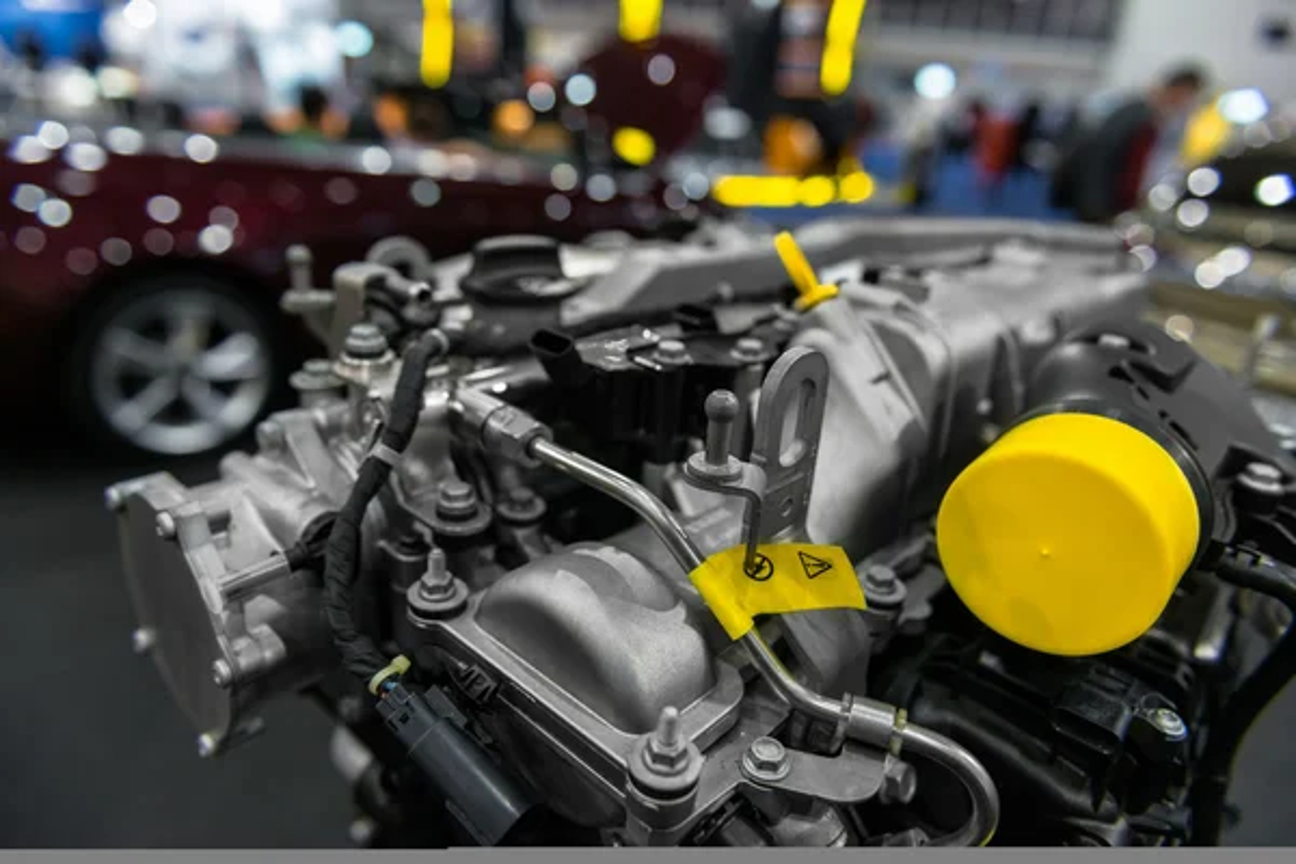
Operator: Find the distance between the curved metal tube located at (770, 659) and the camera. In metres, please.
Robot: 0.319 m
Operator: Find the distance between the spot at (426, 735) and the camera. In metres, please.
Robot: 0.317 m
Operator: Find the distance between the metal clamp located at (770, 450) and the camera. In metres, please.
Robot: 0.323 m
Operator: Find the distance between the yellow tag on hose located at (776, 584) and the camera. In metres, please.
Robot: 0.335 m
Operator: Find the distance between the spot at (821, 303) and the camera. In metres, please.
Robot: 0.451 m
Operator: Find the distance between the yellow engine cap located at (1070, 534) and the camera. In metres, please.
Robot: 0.314 m
